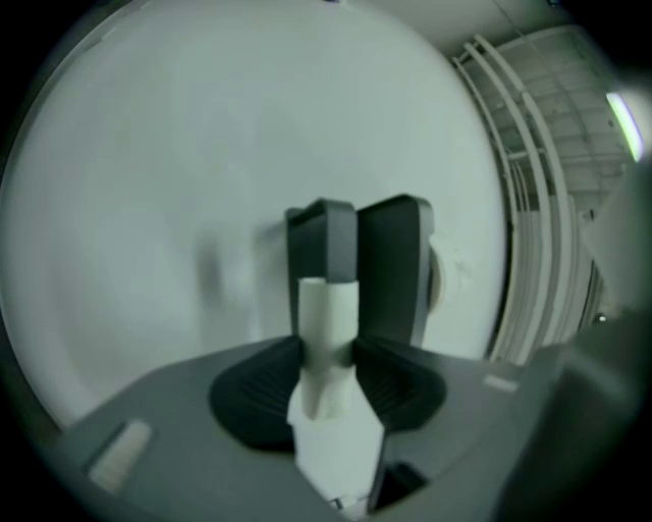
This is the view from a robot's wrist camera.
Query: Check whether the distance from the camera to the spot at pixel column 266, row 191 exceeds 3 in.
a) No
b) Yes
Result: b
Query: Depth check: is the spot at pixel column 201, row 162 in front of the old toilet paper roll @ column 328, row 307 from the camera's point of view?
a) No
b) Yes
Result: a
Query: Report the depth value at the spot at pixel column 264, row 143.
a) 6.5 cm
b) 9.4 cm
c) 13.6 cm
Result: c
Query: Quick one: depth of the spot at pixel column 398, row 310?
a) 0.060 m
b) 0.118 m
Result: b
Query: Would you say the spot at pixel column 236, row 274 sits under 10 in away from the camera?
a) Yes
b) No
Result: a
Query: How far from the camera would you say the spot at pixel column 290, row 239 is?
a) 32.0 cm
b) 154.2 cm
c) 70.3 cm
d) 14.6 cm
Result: d
